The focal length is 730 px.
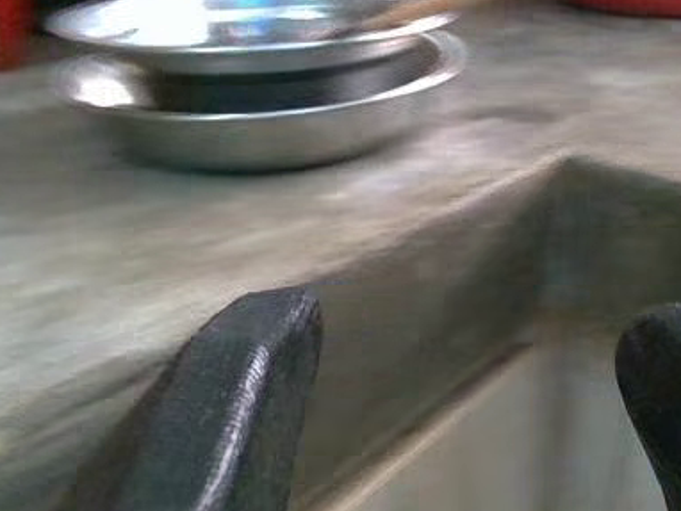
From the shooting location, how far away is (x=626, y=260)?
278mm

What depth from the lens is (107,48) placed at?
0.887 ft

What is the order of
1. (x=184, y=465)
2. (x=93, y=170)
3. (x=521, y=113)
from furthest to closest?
(x=521, y=113) > (x=93, y=170) > (x=184, y=465)

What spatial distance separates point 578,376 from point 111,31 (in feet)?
0.86

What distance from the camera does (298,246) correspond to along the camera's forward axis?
228 mm

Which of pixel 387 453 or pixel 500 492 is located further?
pixel 500 492

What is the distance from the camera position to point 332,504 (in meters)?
0.25

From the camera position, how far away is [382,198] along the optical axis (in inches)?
10.09

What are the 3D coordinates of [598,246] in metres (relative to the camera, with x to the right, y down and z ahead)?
(0.106, -0.004, 0.285)

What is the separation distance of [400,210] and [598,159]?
0.09 m

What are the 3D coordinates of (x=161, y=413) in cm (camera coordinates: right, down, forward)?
(-1.6, 1.4, 6.8)

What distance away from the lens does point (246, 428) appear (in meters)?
0.07

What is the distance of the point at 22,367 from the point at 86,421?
0.074 feet

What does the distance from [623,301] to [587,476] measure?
5.31 inches

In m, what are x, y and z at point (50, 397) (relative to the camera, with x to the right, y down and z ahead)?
(-0.064, 0.032, 0.171)

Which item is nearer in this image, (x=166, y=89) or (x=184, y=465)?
(x=184, y=465)

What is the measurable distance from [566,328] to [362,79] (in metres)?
0.14

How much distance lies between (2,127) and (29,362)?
219mm

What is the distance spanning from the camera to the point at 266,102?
0.27 metres

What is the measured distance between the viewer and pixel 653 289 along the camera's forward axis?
27.3cm

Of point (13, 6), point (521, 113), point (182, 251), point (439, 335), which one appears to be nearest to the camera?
point (182, 251)

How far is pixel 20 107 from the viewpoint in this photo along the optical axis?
15.57 inches

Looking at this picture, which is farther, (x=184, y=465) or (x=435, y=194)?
(x=435, y=194)
